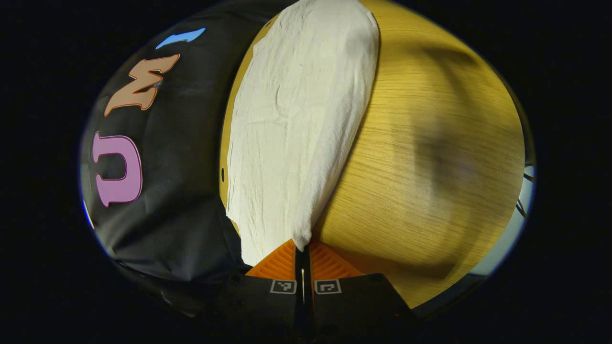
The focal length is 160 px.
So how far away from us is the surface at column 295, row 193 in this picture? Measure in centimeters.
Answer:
13.4 centimeters.
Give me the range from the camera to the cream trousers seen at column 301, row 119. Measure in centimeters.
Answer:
12.5 centimeters.
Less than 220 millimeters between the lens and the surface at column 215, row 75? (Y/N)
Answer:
N.
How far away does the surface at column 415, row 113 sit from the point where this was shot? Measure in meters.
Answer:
0.058 meters.
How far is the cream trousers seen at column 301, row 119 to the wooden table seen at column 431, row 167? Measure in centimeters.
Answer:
10.7 centimeters.
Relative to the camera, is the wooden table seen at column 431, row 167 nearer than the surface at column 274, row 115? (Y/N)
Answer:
Y.
